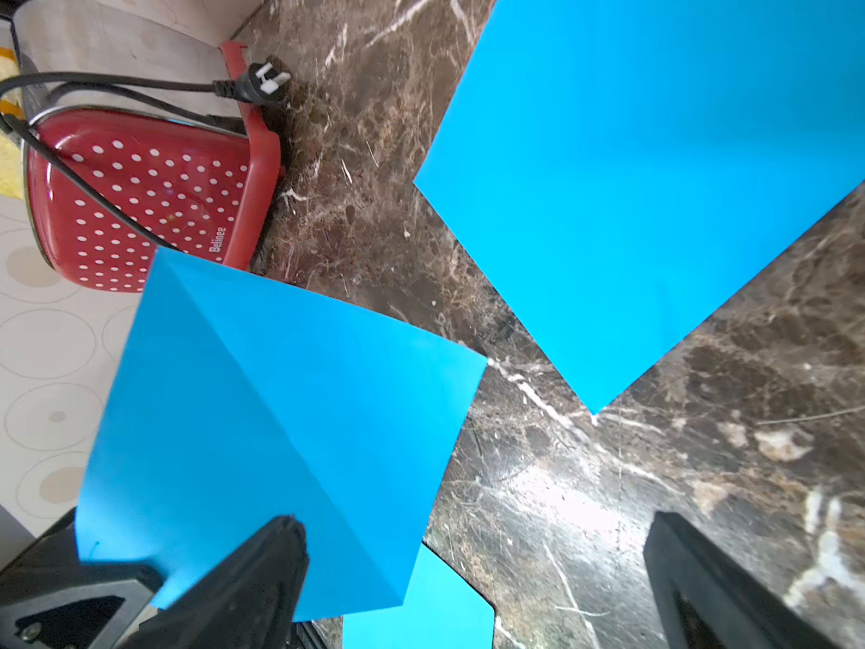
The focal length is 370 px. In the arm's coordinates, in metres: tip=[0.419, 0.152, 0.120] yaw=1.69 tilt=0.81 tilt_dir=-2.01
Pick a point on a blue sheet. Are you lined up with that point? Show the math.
Blue sheet: at (443, 620)
Where the gripper would land if lowered vertically: (628, 425)
Offset right in the picture ≈ -0.136 m
Offset up in the picture ≈ -0.175 m
Picture right, in the arm's axes = (cos(yaw), sin(yaw)) = (cos(1.69), sin(1.69)) = (-0.119, 0.993)
Picture up, in the arm's axes = (-sin(yaw), cos(yaw)) = (-0.993, -0.119)
Move = offset right × picture right + offset up × picture up = -0.136 × (-0.119, 0.993) + (-0.175) × (-0.993, -0.119) = (0.190, -0.114) m
Target = tip + move = (0.419, 0.152) + (0.190, -0.114) = (0.609, 0.038) m
Length of the move = √(0.190² + (-0.114)²) = 0.222 m
Lined up (within 0.02 m)? 0.222 ≥ 0.02, so no
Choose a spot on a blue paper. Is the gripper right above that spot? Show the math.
Blue paper: at (654, 134)
Where the gripper would land if lowered vertically: (628, 425)
Offset right in the picture ≈ 0.008 m
Offset up in the picture ≈ 0.124 m
Picture right, in the arm's axes = (cos(yaw), sin(yaw)) = (cos(1.69), sin(1.69)) = (-0.119, 0.993)
Picture up, in the arm's axes = (-sin(yaw), cos(yaw)) = (-0.993, -0.119)
Move = offset right × picture right + offset up × picture up = 0.008 × (-0.119, 0.993) + 0.124 × (-0.993, -0.119) = (-0.124, -0.007) m
Target = tip + move = (0.419, 0.152) + (-0.124, -0.007) = (0.295, 0.145) m
Length of the move = √((-0.124)² + (-0.007)²) = 0.124 m
Lined up (within 0.02 m)? 0.124 ≥ 0.02, so no
